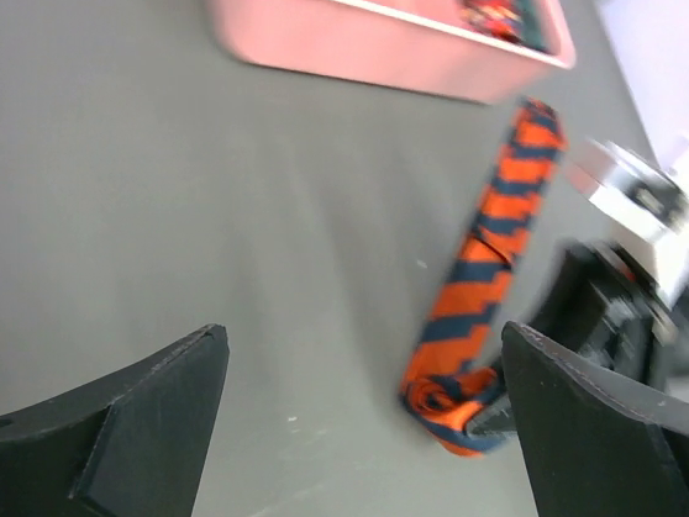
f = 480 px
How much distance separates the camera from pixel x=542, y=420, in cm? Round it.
Roughly 11 cm.
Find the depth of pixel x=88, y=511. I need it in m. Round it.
Roughly 0.08 m.
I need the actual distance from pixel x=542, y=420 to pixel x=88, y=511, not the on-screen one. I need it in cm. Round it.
Straight line: 10 cm.
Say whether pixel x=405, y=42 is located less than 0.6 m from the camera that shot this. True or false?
true
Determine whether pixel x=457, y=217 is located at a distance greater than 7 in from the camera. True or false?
true
